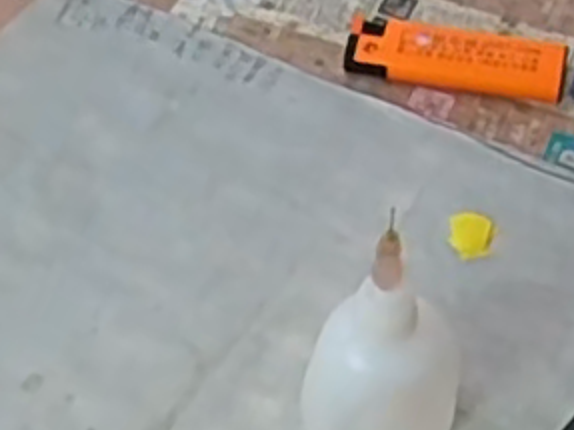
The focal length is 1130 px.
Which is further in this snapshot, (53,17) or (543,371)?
(53,17)

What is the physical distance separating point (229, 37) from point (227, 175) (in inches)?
2.52

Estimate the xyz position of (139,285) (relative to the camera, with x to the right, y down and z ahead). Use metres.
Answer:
(-0.048, 0.023, 0.374)

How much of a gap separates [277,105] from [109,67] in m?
0.066

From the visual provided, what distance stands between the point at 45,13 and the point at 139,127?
0.071 meters

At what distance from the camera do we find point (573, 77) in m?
0.411

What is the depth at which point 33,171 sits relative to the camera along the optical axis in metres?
0.401

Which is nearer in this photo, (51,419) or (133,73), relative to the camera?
(51,419)

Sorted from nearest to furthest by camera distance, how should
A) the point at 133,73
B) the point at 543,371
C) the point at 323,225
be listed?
the point at 543,371, the point at 323,225, the point at 133,73

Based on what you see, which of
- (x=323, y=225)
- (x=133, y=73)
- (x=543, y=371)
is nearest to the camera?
(x=543, y=371)

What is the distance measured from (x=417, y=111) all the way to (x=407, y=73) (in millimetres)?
15

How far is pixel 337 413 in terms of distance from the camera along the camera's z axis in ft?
0.991

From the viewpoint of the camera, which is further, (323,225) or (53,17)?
(53,17)

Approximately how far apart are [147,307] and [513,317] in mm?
118

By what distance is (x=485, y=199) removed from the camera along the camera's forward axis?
1.259 ft

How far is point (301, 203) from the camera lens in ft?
1.283

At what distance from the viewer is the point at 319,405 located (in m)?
0.302

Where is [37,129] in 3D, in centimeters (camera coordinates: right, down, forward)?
(-8.9, -3.1, 41.2)

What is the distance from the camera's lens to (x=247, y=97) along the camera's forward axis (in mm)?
417

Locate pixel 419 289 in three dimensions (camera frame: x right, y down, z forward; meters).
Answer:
(0.043, 0.024, 0.367)

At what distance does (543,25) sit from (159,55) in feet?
0.483

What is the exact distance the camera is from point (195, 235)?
15.14 inches

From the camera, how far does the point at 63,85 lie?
1.388 ft
